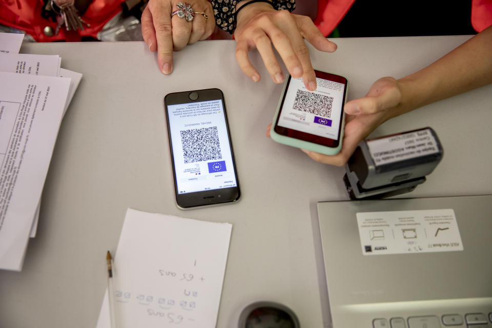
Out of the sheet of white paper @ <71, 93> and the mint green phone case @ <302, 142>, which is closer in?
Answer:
mint green phone case
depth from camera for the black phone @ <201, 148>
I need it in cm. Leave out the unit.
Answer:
39.4
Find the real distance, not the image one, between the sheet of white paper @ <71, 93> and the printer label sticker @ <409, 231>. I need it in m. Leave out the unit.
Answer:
0.418
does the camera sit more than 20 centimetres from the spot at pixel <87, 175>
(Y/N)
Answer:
Y.
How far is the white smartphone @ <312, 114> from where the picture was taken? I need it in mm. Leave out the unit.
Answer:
379
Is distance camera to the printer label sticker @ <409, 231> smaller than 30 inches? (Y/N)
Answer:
Y.
